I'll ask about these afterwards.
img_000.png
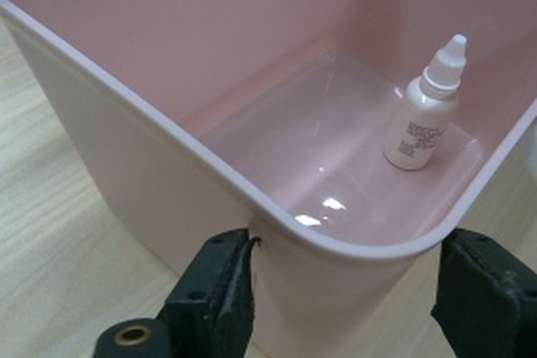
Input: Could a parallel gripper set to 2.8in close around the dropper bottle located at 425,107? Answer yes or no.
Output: yes
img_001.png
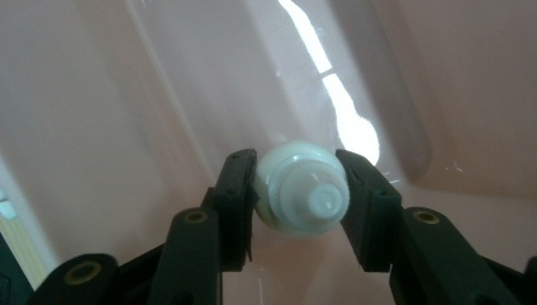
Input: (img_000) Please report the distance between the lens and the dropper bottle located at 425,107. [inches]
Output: The distance from the camera to the dropper bottle located at 425,107 is 8.8in.
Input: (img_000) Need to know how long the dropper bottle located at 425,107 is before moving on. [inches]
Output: The longest side of the dropper bottle located at 425,107 is approximately 3.3in.
